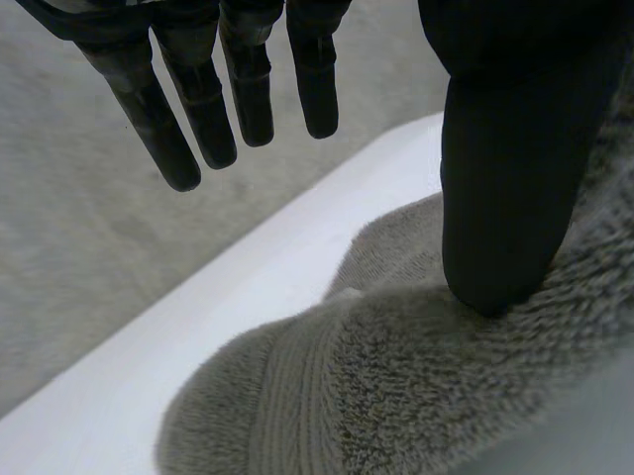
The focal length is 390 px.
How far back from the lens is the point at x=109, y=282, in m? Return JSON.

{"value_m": 0.512}

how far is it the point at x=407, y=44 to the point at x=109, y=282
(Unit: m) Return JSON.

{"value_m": 0.898}

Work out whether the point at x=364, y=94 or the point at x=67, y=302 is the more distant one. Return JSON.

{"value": "point at x=364, y=94"}

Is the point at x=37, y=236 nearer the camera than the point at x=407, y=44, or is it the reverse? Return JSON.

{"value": "point at x=37, y=236"}

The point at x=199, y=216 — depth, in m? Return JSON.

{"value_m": 0.601}

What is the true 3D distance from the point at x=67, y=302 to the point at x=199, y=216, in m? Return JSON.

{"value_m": 0.211}

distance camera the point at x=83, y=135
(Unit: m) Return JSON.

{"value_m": 0.502}

